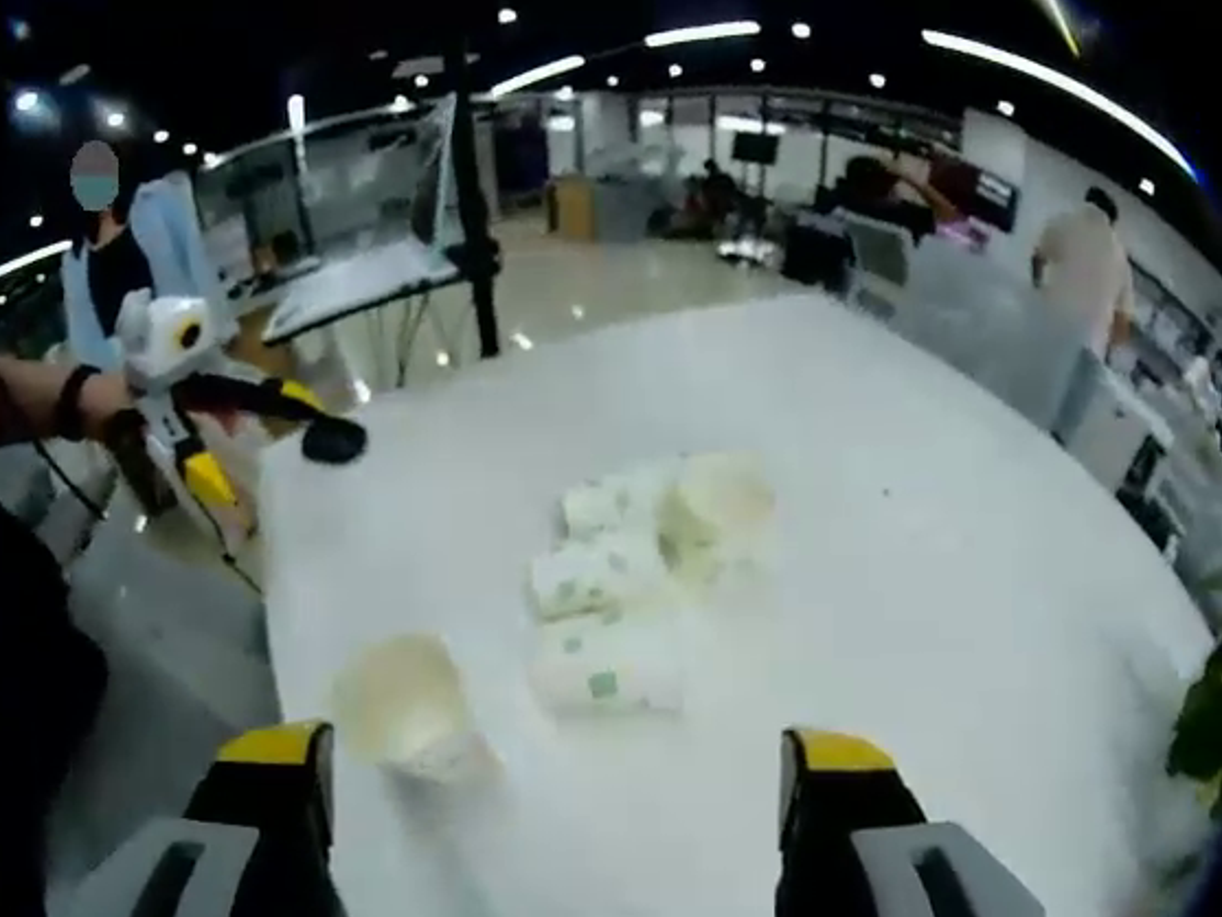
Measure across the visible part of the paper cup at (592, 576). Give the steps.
Physical size ≈ 8.6 cm
Edges: (530, 591), (661, 560)
Size in the image = √((661 − 530)² + (591 − 560)²) = 135 px
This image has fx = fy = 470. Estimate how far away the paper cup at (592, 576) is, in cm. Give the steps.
Distance from the camera = focal length × physical size / size in the image = 470 × 8.6 / 135 = 29.9 cm
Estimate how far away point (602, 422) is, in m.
0.51
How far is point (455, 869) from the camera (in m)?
0.21
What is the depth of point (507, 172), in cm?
442.3
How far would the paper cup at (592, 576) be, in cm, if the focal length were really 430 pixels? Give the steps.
Distance from the camera = focal length × physical size / size in the image = 430 × 8.6 / 135 = 27.4 cm
